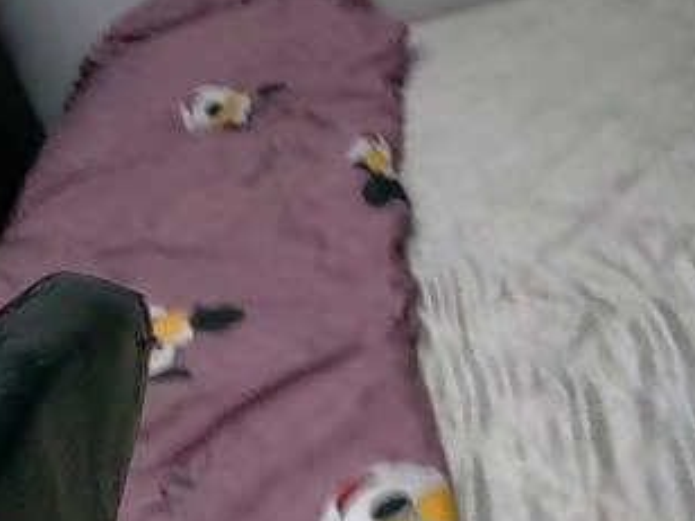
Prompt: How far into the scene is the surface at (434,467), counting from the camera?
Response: 563 millimetres.

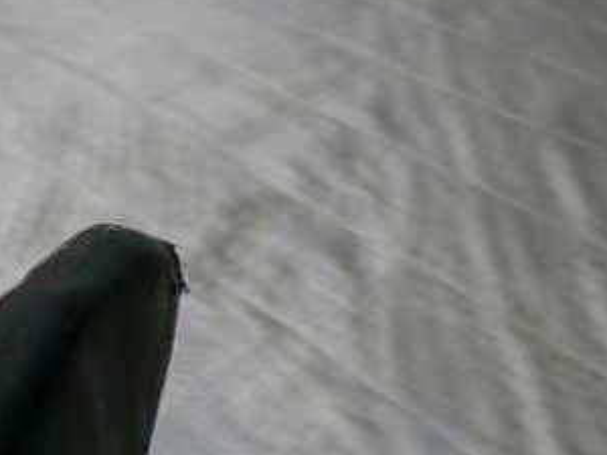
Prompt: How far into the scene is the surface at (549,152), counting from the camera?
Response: 638 millimetres.

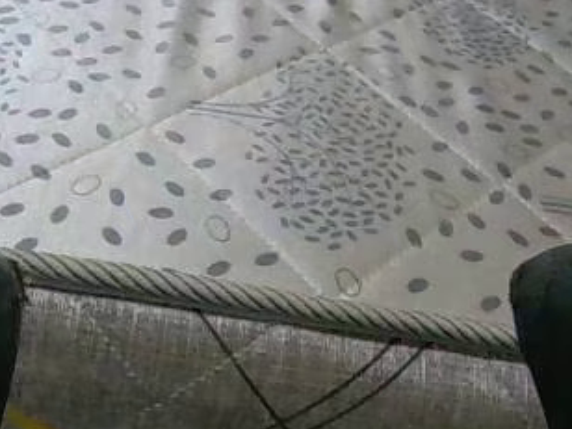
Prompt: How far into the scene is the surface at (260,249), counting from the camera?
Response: 264 millimetres.

